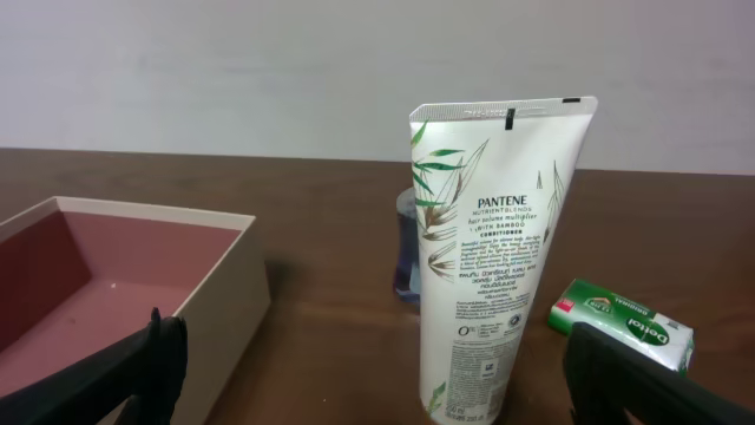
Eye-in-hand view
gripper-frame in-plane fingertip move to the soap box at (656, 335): right 20.3 centimetres, down 12.5 centimetres
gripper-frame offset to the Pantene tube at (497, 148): right 4.8 centimetres, up 3.1 centimetres, forward 7.6 centimetres
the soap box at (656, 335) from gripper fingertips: 27.7 centimetres
